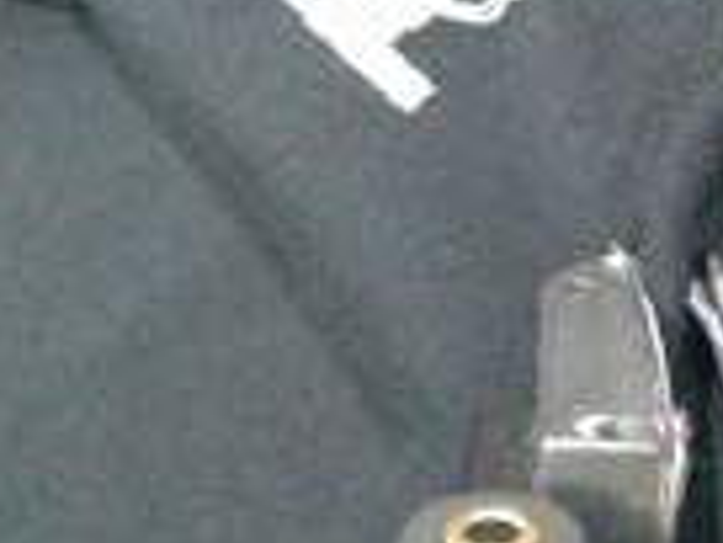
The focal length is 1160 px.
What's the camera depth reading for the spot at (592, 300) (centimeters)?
around 9.5 cm

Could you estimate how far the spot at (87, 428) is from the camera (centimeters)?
around 16.8 cm

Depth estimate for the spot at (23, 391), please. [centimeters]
around 17.4 cm

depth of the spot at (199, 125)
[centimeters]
around 17.1 cm

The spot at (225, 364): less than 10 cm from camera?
nope

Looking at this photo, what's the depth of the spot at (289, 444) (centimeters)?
around 15.5 cm

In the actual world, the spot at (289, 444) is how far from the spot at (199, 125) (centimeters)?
around 4.9 cm

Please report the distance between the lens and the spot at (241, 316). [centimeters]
around 16.4 cm

